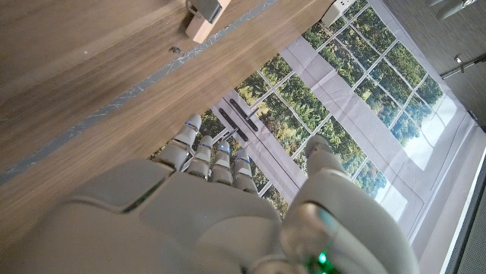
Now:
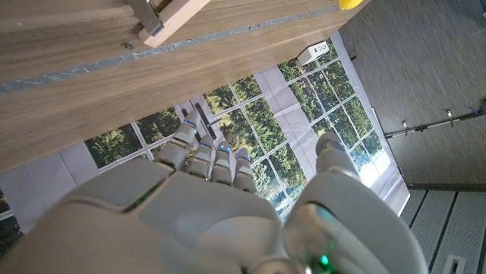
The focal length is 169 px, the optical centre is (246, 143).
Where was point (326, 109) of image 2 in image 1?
[366, 68]
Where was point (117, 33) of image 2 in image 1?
[165, 38]
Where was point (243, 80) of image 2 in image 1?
[270, 62]
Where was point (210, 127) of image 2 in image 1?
[250, 119]
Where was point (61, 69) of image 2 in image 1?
[121, 94]
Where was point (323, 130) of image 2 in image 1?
[368, 91]
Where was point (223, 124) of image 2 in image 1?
[261, 113]
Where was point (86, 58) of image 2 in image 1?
[140, 75]
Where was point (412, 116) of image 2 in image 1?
[468, 47]
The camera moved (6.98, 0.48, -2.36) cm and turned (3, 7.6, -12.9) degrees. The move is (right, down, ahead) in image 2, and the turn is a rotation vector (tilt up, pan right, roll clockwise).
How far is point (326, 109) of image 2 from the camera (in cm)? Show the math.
Match in image 1: (366, 68)
Lens distortion: small, but non-square pixels can throw off triangulation
Estimated depth ≈ 79.7 cm
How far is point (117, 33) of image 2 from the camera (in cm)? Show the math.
Match in image 1: (165, 38)
Lens distortion: small, but non-square pixels can throw off triangulation
Estimated depth ≈ 21.1 cm
